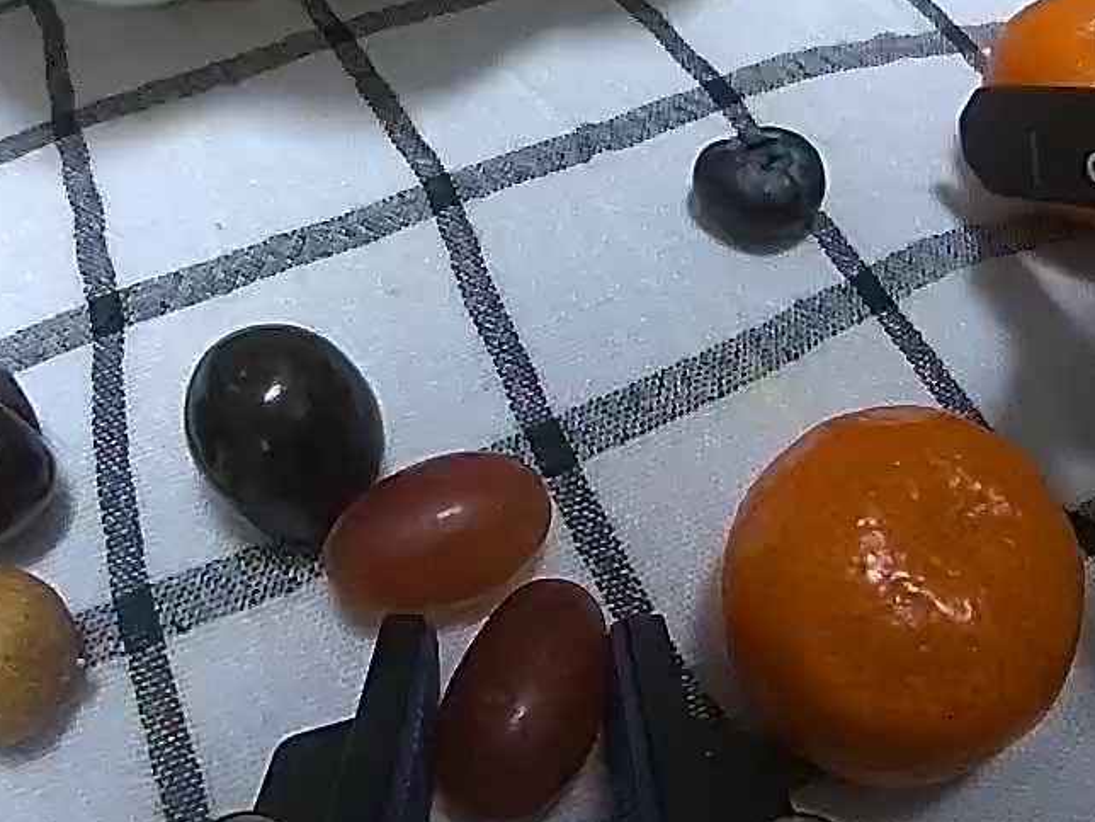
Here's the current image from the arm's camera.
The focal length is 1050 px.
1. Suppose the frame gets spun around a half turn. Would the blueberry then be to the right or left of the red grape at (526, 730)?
Left.
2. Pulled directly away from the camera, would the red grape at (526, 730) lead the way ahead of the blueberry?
No.
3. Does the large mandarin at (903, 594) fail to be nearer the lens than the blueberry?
No.
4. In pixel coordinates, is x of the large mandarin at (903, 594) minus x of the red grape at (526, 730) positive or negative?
Positive.
